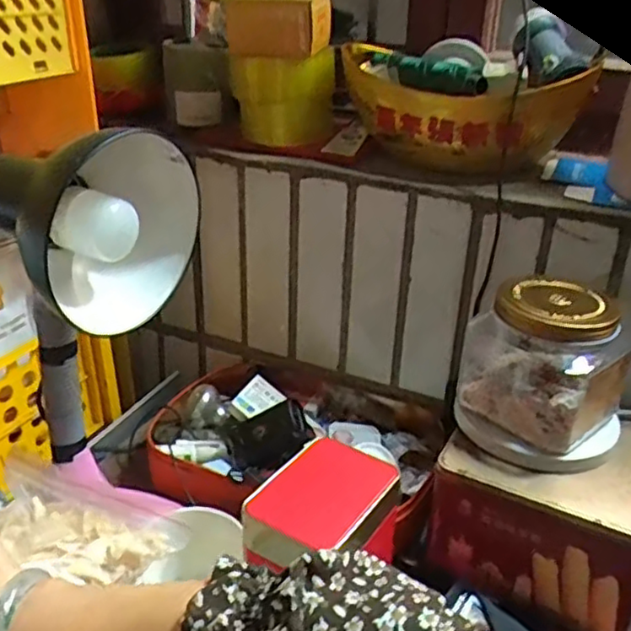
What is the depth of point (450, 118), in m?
0.56
